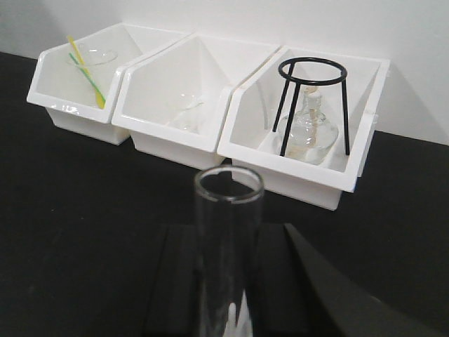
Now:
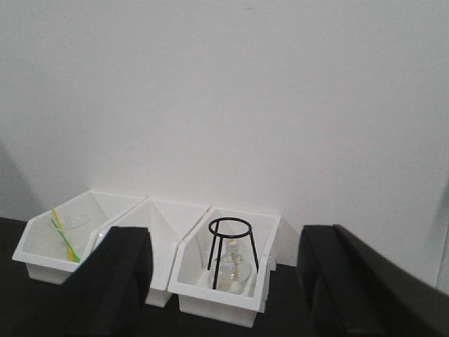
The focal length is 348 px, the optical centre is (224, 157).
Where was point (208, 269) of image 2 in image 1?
[274, 130]
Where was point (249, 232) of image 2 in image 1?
[341, 79]
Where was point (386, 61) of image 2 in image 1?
out of view
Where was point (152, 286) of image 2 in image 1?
[197, 146]
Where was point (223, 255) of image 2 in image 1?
[298, 112]
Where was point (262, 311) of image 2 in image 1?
[351, 190]
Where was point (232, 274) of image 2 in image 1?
[308, 139]
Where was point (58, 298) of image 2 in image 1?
on the gripper
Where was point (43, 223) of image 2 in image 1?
[59, 58]
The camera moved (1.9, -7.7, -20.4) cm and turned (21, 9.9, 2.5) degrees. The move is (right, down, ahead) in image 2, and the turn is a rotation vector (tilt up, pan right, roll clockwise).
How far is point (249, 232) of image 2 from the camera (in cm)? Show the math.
Match in image 1: (341, 79)
Lens distortion: small
Without the rotation = (341, 79) rotated by (-21, -9.9, -2.5) degrees = (275, 205)
Shift in y = 205 - 232 = -27 px
Pixels from centre = 205 - 157 = 48 px
Depth = (focal length * move down - pixels from centre * move ahead) / shift = (348 * (-7.7) - 48 * (-20.4)) / (-27) = (-2679.6 - (-979.2)) / (-27) = -1700.4 / (-27) = 63.0 cm
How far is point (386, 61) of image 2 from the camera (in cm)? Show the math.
Match in image 1: out of view, so can't triangulate
Estimated depth ~ 62.9 cm
